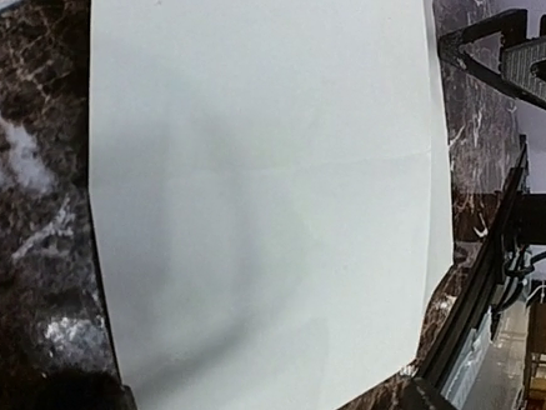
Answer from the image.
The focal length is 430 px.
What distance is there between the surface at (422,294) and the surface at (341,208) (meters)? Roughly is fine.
0.11 metres.
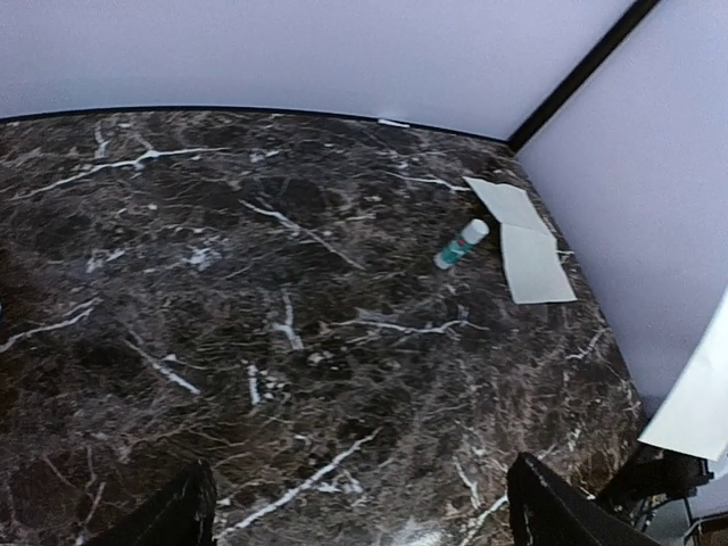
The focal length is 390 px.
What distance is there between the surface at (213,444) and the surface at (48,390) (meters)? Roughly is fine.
0.16 metres.
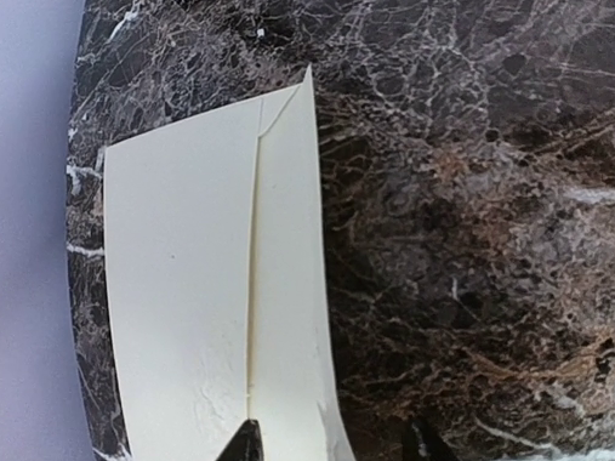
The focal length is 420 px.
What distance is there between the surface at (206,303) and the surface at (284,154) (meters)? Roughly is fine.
0.06 metres.
